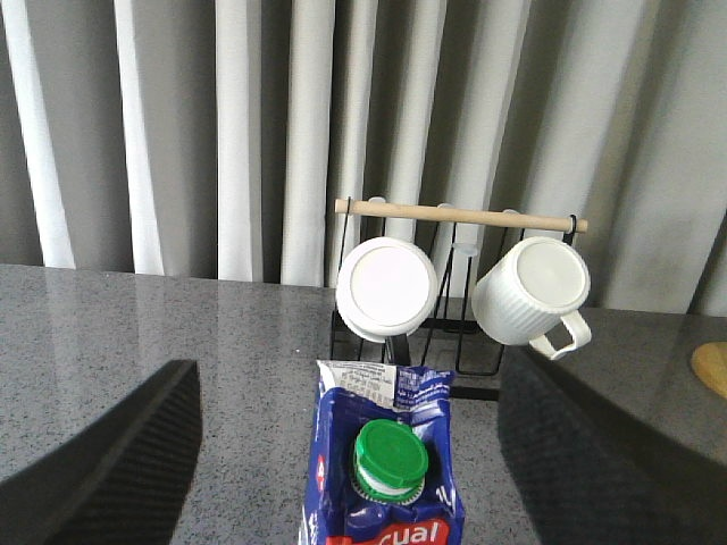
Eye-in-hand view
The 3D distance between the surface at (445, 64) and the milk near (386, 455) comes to 52.3 centimeters.
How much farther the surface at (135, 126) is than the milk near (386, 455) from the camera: 42.1 centimeters.
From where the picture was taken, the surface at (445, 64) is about 64.4 centimeters away.
